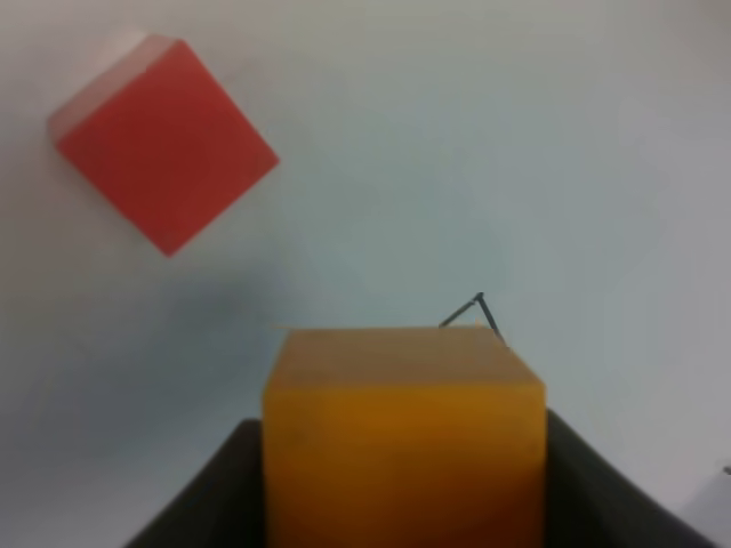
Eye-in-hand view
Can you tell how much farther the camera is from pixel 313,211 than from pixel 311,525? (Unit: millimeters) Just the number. 146
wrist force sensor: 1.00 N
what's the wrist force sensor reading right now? The wrist force sensor reads 1.00 N.
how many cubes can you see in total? two
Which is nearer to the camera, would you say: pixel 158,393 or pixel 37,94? pixel 37,94
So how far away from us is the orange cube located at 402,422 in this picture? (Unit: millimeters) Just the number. 99
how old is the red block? can't tell from a photo
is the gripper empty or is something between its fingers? something is between its fingers
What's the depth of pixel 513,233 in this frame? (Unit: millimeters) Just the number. 292
